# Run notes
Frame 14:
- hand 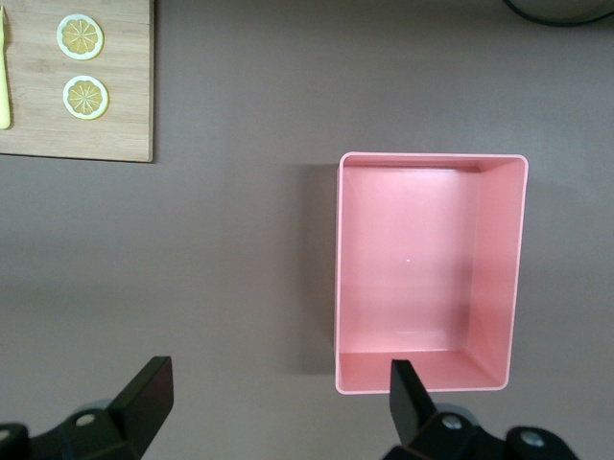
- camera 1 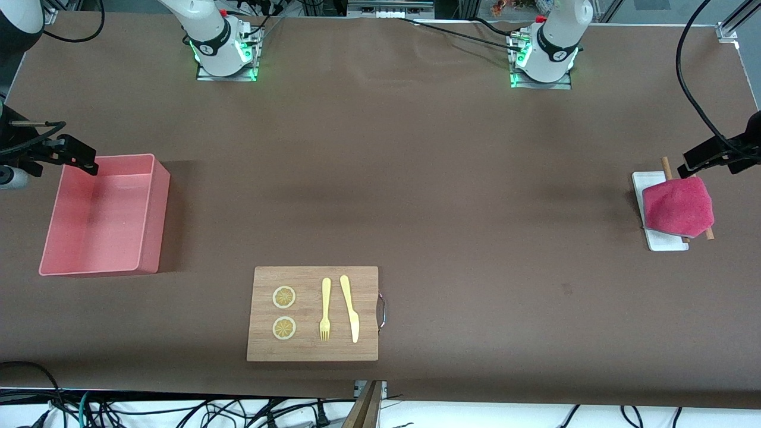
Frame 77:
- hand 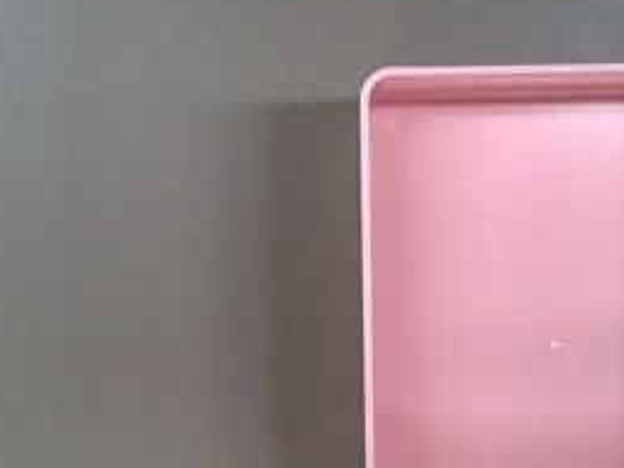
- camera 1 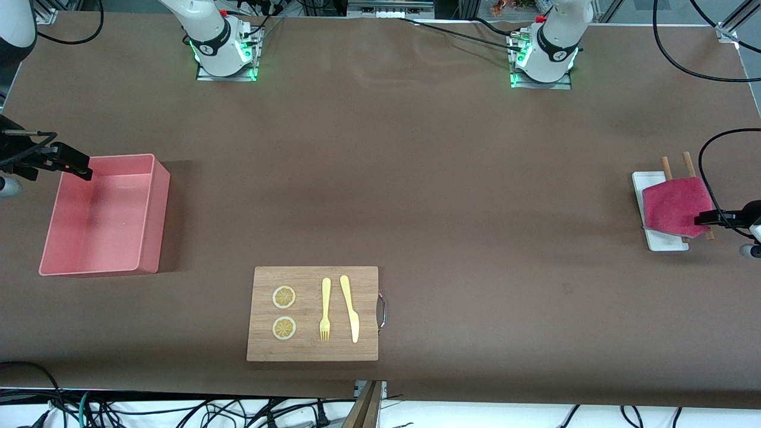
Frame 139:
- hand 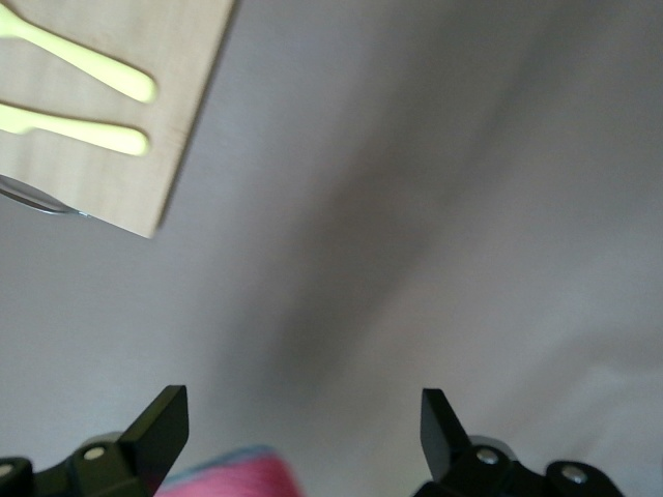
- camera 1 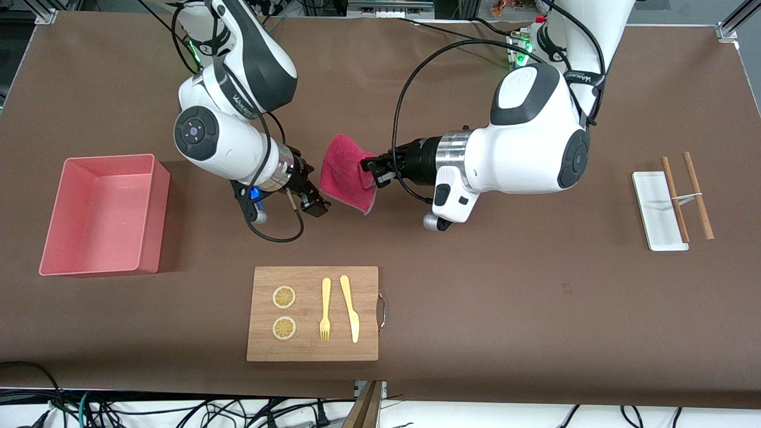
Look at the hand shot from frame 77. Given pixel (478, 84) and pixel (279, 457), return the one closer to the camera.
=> Pixel (478, 84).
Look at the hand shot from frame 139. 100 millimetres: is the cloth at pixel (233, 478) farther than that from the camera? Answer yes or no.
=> Yes.
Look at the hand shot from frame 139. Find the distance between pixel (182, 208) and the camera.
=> About 390 millimetres.
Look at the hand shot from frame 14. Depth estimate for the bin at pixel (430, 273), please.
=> About 585 millimetres.
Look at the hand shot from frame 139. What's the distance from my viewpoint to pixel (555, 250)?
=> About 416 millimetres.
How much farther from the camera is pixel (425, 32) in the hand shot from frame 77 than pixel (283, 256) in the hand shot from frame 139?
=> 125 millimetres.
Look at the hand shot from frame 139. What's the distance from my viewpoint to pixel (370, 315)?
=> About 449 millimetres.
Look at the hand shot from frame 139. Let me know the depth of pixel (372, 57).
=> About 333 millimetres.
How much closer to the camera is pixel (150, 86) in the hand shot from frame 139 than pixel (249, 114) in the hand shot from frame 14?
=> 215 millimetres.
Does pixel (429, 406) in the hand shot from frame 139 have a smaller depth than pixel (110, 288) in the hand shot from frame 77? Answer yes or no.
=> Yes.
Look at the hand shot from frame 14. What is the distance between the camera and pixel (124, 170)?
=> About 539 millimetres.
